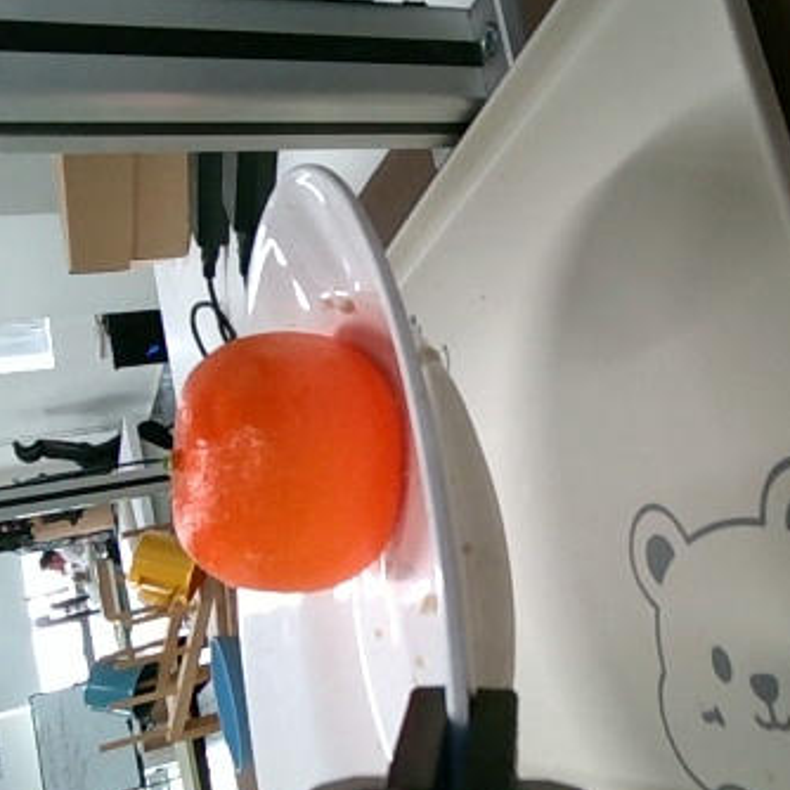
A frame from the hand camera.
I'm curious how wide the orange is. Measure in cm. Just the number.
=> 5.5
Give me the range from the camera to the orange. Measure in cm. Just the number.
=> 21.2
